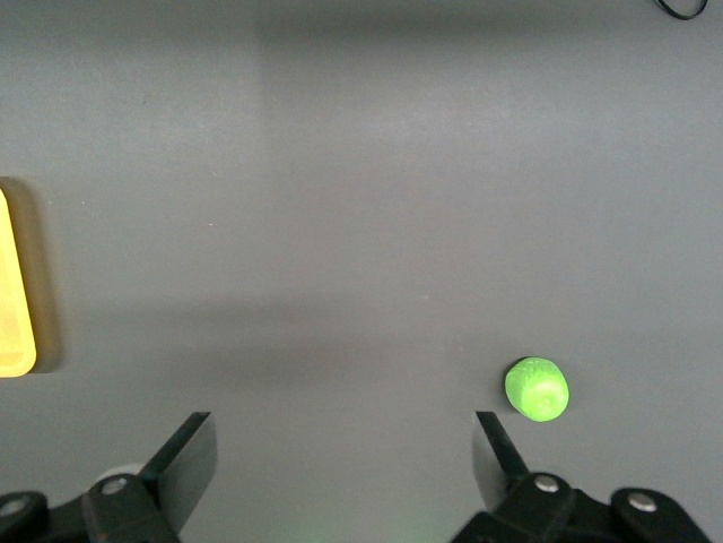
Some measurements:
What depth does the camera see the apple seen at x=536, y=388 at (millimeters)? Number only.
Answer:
533
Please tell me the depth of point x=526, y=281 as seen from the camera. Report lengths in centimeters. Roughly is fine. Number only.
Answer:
57
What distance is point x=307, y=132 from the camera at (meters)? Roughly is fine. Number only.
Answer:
0.53
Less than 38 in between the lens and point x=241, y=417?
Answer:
yes
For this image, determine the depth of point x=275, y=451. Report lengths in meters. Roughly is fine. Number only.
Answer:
0.63
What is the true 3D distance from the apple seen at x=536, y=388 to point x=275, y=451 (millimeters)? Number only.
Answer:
370
